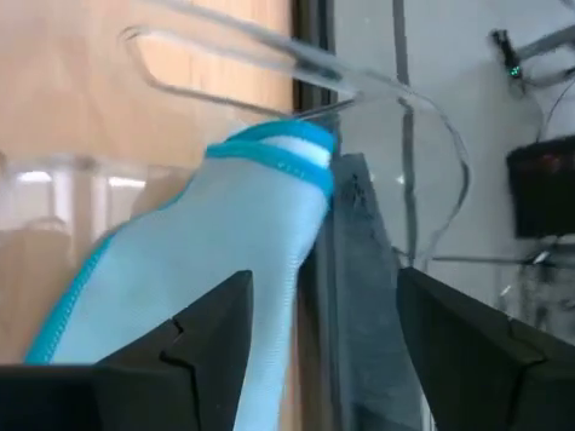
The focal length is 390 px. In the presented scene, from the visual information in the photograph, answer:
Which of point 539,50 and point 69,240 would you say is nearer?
point 69,240

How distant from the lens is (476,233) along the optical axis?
177.8 centimetres

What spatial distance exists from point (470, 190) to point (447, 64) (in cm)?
59.5

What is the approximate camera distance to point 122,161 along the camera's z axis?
7.17 inches

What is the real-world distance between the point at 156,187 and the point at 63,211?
0.04 m

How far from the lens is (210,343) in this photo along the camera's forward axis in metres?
0.07

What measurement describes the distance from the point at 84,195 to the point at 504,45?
251.8 centimetres

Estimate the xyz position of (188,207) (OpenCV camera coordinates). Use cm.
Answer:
(-4.2, -0.3, 16.8)

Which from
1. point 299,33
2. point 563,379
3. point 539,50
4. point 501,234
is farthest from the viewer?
point 539,50

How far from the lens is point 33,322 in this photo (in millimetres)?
155

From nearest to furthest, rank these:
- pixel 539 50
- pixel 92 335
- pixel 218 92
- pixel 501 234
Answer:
1. pixel 92 335
2. pixel 218 92
3. pixel 501 234
4. pixel 539 50

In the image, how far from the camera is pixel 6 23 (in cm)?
16.2

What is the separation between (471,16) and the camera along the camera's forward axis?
6.547 feet

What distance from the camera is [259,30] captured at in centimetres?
23.2

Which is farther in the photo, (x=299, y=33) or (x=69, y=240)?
(x=299, y=33)

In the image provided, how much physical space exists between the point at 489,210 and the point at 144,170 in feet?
6.46

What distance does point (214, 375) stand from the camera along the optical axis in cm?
6.9

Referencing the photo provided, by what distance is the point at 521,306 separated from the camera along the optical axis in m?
1.91

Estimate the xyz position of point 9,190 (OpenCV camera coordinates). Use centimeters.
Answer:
(-11.2, -1.0, 15.6)

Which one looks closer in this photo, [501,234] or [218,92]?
[218,92]

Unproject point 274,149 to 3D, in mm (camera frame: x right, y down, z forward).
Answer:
(-6, -27, 162)

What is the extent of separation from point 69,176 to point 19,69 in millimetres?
48

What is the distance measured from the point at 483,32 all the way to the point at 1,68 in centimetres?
237.6
